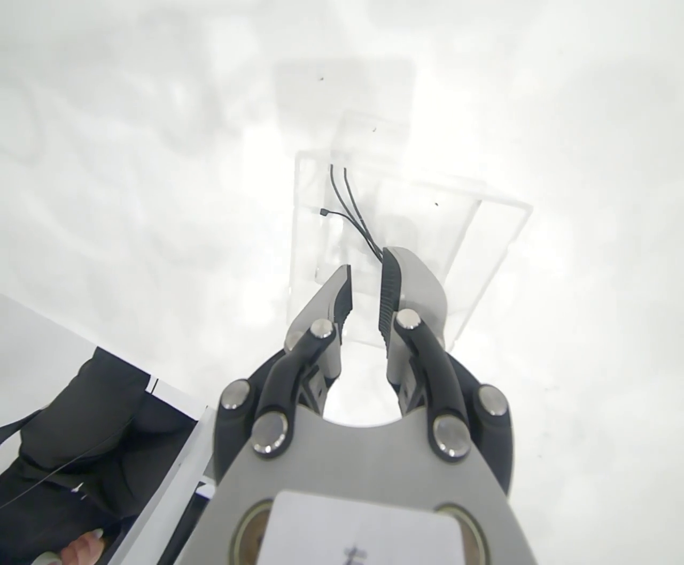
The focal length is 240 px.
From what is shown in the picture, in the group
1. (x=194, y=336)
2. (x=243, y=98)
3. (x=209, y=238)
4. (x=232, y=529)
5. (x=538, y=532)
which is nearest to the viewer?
(x=232, y=529)

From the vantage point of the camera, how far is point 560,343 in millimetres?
169

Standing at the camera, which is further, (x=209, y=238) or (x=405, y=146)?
(x=209, y=238)

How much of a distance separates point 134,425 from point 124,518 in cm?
27.6

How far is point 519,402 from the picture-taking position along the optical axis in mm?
202

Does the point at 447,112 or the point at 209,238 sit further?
the point at 209,238

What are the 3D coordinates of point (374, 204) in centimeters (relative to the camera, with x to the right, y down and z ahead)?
(0.7, -3.5, 14.0)

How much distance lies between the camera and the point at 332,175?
0.446ft

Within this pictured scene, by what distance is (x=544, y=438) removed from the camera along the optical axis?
0.218m

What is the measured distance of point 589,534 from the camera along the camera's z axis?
0.941ft

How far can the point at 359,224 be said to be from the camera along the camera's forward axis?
5.82 inches

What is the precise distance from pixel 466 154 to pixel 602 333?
0.153m

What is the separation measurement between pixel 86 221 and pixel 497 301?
0.295 meters

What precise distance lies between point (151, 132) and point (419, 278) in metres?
0.171

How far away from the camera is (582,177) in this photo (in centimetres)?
12.0

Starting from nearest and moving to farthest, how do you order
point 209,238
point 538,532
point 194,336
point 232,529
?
1. point 232,529
2. point 209,238
3. point 194,336
4. point 538,532

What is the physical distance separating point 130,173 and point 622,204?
0.283 m

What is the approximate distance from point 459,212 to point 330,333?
0.101 meters

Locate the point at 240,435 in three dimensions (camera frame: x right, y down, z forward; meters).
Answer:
(-0.033, 0.046, 0.064)

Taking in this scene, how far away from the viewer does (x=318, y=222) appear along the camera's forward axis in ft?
0.495

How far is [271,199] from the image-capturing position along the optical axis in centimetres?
14.8

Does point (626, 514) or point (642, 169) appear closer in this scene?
point (642, 169)

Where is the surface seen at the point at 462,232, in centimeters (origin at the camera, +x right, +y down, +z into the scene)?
(6.0, -1.9, 14.2)
